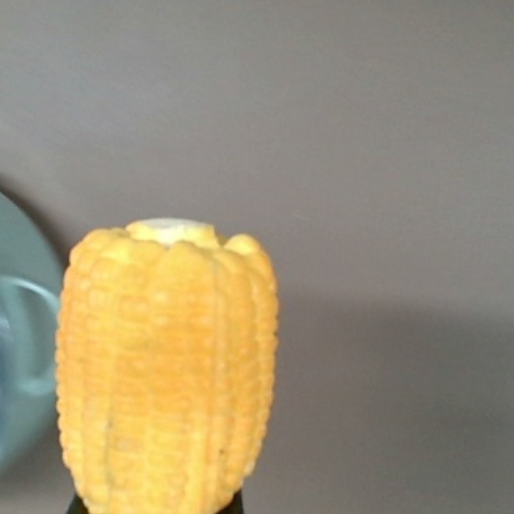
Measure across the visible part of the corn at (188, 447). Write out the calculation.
Physical size ≈ 4.2 cm
Opposite edges: (62, 441), (257, 451)
Size in the image = √((257 − 62)² + (451 − 441)²) = 195 px
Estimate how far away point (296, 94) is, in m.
0.438
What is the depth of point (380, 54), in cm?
42.7
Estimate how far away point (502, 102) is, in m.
0.423
